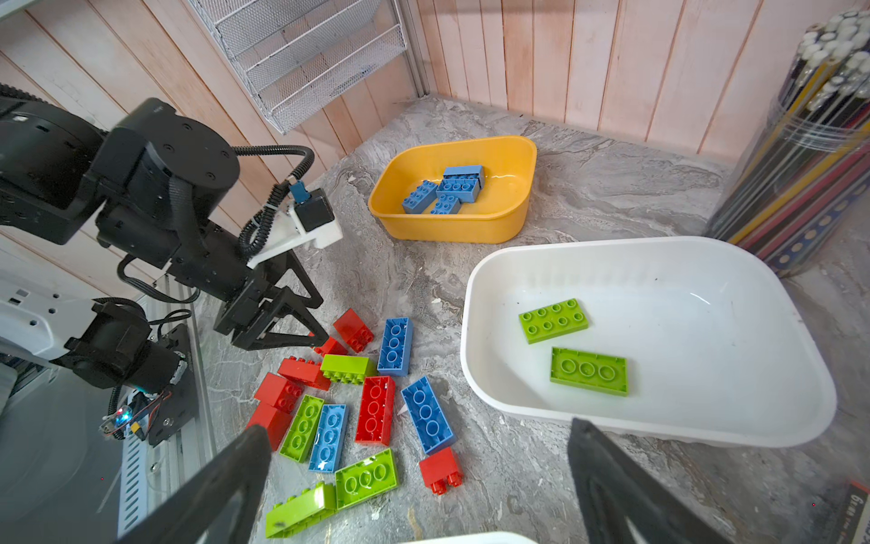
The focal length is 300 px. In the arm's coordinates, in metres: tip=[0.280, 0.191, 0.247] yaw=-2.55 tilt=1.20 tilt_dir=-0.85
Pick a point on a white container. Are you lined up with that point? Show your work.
White container: at (690, 308)
Spot straight below the gripper: (498, 508)
Gap right in the picture: about 0.215 m
Gap up in the picture: about 0.140 m
Picture right, in the arm's axes = (cos(yaw), sin(yaw)) = (cos(-2.55), sin(-2.55)) = (-0.830, -0.558)
Picture up, in the arm's axes = (-sin(yaw), cos(yaw)) = (0.558, -0.830)
Move = gap right * picture right + gap up * picture up = 0.215 * (-0.830, -0.558) + 0.140 * (0.558, -0.830) = (-0.100, -0.236) m
Goal = tip + move = (0.280, 0.191) + (-0.100, -0.236) = (0.180, -0.045) m
Distance to move = sqrt((-0.100)^2 + (-0.236)^2) = 0.256 m
Lined up (within 0.02 m)? 0.256 >= 0.02, so no
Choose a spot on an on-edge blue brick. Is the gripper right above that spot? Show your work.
On-edge blue brick: at (424, 409)
Spot straight below the gripper: (498, 508)
Gap right in the picture: about -0.059 m
Gap up in the picture: about 0.078 m
Picture right, in the arm's axes = (cos(yaw), sin(yaw)) = (cos(-2.55), sin(-2.55)) = (-0.830, -0.558)
Picture up, in the arm's axes = (-sin(yaw), cos(yaw)) = (0.558, -0.830)
Move = gap right * picture right + gap up * picture up = -0.059 * (-0.830, -0.558) + 0.078 * (0.558, -0.830) = (0.092, -0.032) m
Goal = tip + move = (0.280, 0.191) + (0.092, -0.032) = (0.372, 0.159) m
Distance to move = sqrt(0.092^2 + (-0.032)^2) = 0.097 m
Lined up (within 0.02 m)? 0.097 >= 0.02, so no
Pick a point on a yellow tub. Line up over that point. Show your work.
Yellow tub: at (487, 221)
Spot straight below the gripper: (498, 508)
Gap right in the picture: about 0.045 m (as if seen from straight overhead; perspective puts the point's pixel left of the landing spot)
Gap up in the picture: about 0.269 m
Picture right, in the arm's axes = (cos(yaw), sin(yaw)) = (cos(-2.55), sin(-2.55)) = (-0.830, -0.558)
Picture up, in the arm's axes = (-sin(yaw), cos(yaw)) = (0.558, -0.830)
Move = gap right * picture right + gap up * picture up = 0.045 * (-0.830, -0.558) + 0.269 * (0.558, -0.830) = (0.113, -0.248) m
Goal = tip + move = (0.280, 0.191) + (0.113, -0.248) = (0.393, -0.057) m
Distance to move = sqrt(0.113^2 + (-0.248)^2) = 0.273 m
Lined up before moving (within 0.02 m)? 0.273 >= 0.02, so no
